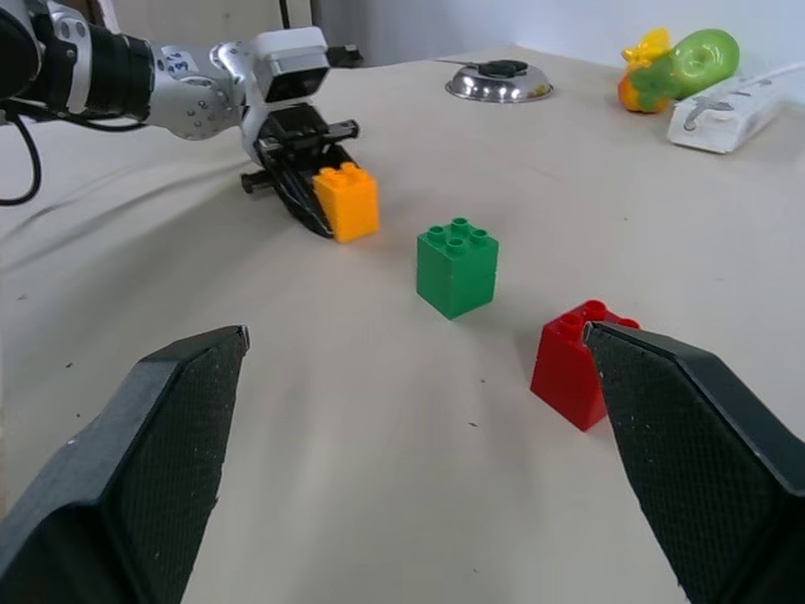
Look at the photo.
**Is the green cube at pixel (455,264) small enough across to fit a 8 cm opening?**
yes

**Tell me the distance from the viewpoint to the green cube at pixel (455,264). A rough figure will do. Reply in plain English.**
In camera coordinates, the green cube at pixel (455,264) has a depth of 10 in.

